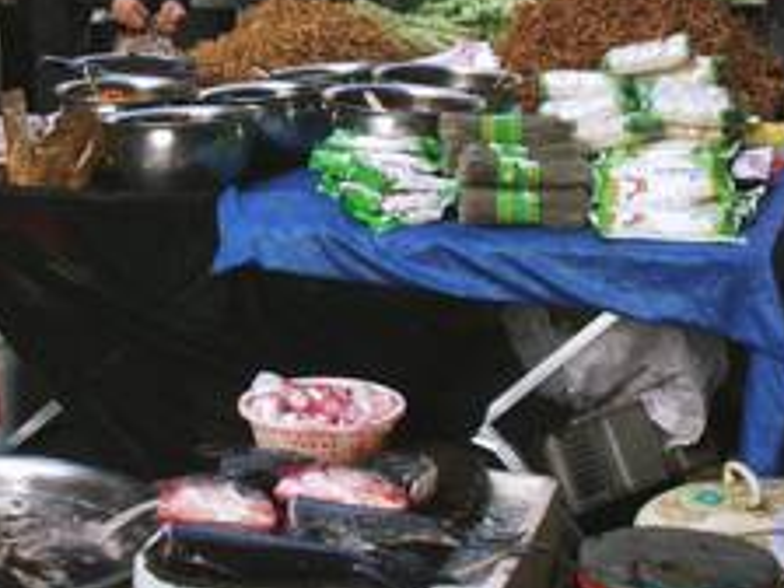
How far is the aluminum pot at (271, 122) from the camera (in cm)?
494.1
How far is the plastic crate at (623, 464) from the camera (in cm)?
438.3
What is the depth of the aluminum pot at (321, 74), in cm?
530.1
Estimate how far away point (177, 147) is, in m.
4.676
